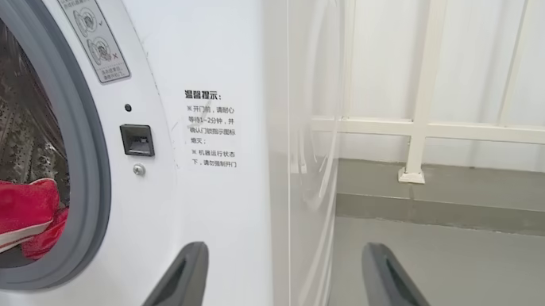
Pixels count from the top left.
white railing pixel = (480,131)
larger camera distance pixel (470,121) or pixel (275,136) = pixel (470,121)
